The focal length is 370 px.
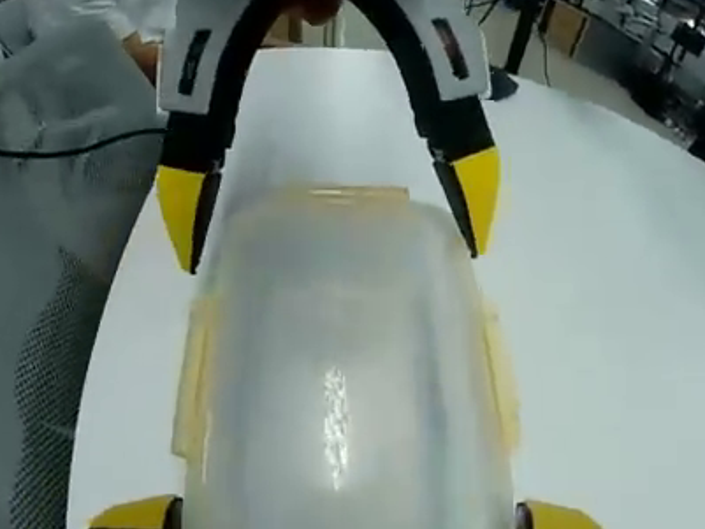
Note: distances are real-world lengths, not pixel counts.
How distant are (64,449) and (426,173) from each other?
344 mm

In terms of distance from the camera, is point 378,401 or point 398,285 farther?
point 398,285

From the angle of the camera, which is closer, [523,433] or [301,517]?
[301,517]

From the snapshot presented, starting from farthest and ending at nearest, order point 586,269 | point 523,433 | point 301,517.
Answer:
point 586,269 > point 523,433 > point 301,517

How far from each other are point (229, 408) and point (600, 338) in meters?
0.25

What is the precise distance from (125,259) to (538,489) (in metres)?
0.30

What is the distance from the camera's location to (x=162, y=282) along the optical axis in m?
0.22

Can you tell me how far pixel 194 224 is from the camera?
0.14 m

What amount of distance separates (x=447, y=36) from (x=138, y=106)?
0.31 meters

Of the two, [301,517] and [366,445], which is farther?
[366,445]

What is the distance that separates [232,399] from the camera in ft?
0.51

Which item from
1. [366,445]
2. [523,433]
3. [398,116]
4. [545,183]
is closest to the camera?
[366,445]

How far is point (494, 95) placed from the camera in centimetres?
41.6

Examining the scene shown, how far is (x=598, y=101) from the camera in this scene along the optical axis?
250.5 centimetres

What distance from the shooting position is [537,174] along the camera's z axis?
0.33m

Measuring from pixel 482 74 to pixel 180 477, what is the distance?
22.8 cm

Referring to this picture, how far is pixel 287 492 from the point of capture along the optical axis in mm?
129

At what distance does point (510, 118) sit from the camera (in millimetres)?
402

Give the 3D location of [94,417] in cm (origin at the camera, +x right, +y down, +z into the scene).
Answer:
(-14.7, 8.1, 15.9)

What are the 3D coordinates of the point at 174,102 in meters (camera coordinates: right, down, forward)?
(-0.068, -0.066, 0.124)

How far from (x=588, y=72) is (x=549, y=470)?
174.31 inches

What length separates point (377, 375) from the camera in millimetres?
166

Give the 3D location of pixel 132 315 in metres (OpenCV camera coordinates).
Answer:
(-0.137, 0.028, 0.201)
